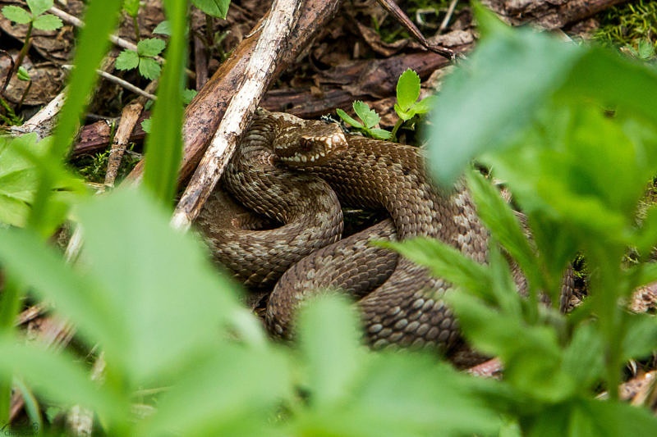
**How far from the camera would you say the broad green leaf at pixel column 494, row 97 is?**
Estimated at 19.7 centimeters.

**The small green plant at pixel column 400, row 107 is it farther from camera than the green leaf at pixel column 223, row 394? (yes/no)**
yes

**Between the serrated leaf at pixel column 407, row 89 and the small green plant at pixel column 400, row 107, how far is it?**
Somewhere around 1.1 centimeters.

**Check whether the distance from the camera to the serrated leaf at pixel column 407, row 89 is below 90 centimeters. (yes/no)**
yes

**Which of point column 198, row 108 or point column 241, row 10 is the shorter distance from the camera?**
Point column 198, row 108 is nearer the lens.

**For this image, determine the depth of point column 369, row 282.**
About 39.1 centimeters.

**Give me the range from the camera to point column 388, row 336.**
Roughly 34.7 centimeters.

